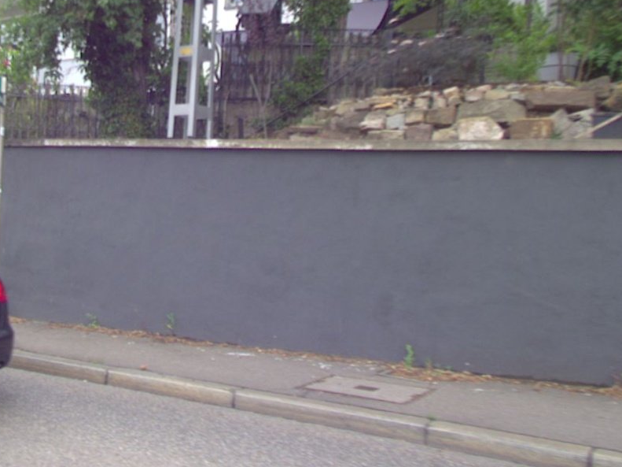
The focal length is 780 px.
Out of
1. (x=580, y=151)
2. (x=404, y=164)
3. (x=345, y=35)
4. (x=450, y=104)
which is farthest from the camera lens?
(x=345, y=35)

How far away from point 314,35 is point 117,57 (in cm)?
304

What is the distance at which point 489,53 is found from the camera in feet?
25.7

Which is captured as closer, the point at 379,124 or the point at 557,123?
the point at 557,123

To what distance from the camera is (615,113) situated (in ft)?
20.8

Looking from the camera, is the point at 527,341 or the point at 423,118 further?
the point at 423,118

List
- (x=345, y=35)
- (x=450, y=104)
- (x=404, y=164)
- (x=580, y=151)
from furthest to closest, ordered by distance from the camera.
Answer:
(x=345, y=35), (x=450, y=104), (x=404, y=164), (x=580, y=151)

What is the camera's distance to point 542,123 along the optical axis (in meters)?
6.92

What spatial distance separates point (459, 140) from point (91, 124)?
7.28 m

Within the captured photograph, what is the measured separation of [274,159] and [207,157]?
30.4 inches

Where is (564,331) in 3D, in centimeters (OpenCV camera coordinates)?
(175, 67, 617)

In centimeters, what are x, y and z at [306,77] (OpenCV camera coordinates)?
(-9, -215, 1129)

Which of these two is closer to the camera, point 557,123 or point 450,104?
point 557,123

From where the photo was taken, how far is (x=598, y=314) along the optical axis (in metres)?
6.12

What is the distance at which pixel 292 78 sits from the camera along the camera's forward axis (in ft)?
37.1

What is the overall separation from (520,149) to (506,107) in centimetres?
86

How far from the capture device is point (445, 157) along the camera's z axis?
6.63 m

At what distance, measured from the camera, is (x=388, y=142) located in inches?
267

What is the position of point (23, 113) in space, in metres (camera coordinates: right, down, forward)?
(-4.54, -1.85, 11.83)

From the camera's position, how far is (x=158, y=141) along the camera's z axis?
7952mm

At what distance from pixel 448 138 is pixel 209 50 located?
3.29 metres

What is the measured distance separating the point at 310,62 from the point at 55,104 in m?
4.10

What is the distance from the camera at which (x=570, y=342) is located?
20.2 ft
